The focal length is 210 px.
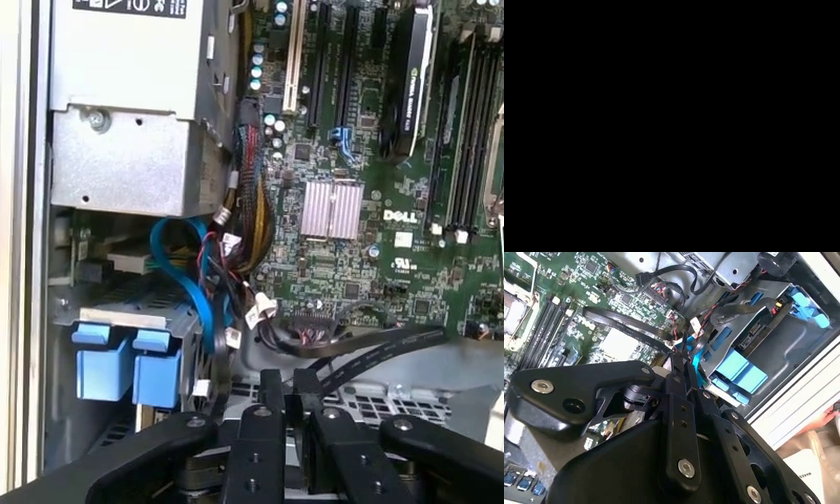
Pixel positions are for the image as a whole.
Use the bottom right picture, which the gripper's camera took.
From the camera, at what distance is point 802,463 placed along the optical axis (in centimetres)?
57.0

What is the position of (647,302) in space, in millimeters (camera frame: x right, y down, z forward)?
(-35, -109, 298)

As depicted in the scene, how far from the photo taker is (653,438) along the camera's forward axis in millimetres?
79

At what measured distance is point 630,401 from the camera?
10.4 centimetres

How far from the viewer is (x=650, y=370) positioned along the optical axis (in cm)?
11.3

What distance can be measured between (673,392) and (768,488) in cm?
5.9

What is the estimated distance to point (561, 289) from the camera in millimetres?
280

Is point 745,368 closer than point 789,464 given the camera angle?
Yes

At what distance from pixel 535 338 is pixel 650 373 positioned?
0.271 metres

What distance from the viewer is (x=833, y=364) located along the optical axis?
40.0cm

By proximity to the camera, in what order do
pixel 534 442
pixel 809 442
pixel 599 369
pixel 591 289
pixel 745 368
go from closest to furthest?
pixel 534 442
pixel 599 369
pixel 745 368
pixel 591 289
pixel 809 442

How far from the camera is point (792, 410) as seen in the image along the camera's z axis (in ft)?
1.475

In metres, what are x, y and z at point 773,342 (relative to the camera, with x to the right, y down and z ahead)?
(0.129, -0.044, 0.260)

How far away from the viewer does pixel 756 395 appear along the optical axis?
0.237m

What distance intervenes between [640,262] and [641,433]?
277mm

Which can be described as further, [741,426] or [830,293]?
[830,293]

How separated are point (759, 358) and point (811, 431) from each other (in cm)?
56.9
